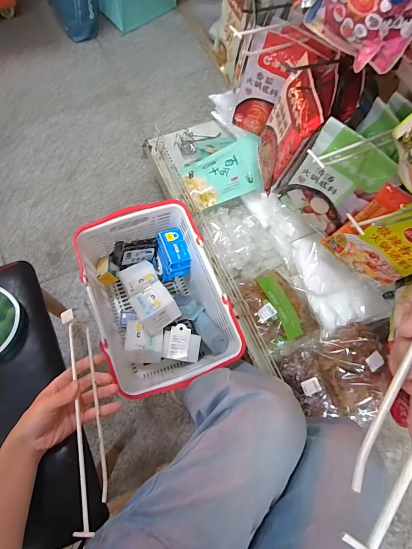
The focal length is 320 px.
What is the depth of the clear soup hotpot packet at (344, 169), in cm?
62.2
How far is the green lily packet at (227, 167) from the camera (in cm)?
86.5
